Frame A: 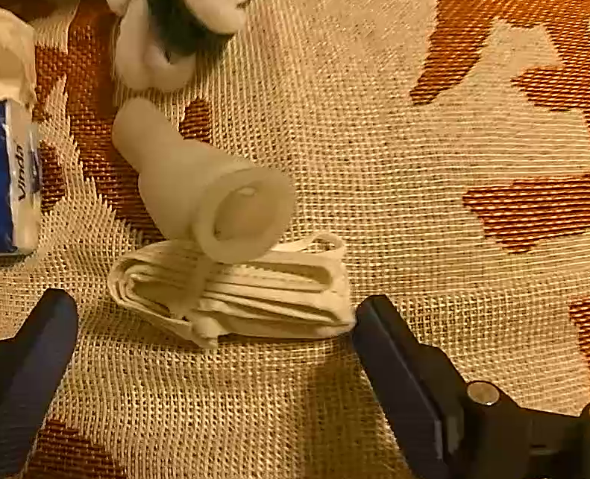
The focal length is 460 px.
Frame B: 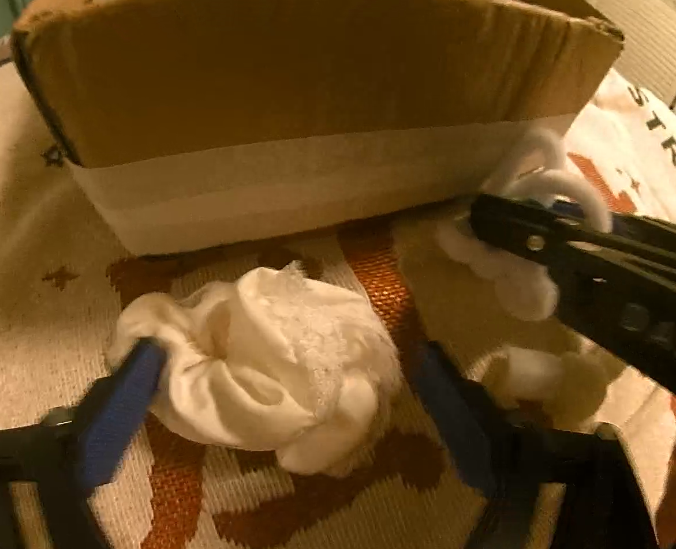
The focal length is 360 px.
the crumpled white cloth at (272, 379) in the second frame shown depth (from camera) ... 0.089m
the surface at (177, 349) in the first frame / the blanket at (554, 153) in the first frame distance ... 0.136m
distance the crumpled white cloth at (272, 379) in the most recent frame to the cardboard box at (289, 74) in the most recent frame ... 0.074m
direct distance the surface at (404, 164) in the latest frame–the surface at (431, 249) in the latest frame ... 0.059m
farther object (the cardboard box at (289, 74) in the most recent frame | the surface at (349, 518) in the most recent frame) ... the surface at (349, 518) in the most recent frame
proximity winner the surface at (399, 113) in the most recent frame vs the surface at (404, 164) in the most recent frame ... the surface at (399, 113) in the most recent frame
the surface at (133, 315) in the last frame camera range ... 0.103m
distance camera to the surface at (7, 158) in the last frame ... 0.124m
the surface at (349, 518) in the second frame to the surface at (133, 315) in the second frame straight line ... 0.103m
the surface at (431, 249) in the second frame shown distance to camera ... 0.157m
